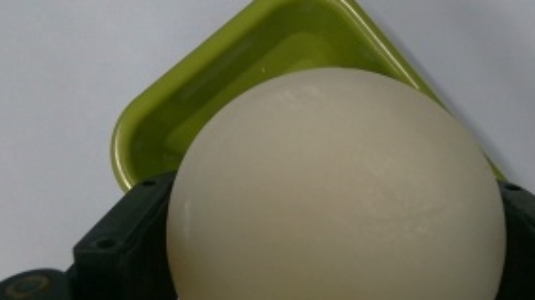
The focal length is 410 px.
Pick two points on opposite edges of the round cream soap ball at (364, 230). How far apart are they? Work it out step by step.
Actual size ≈ 6.3 cm
Edge pixels: (169, 230), (503, 230)
Apparent size = 503 - 169 = 334 px
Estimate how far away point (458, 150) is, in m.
0.075
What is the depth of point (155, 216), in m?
0.077
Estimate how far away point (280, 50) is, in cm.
14.1
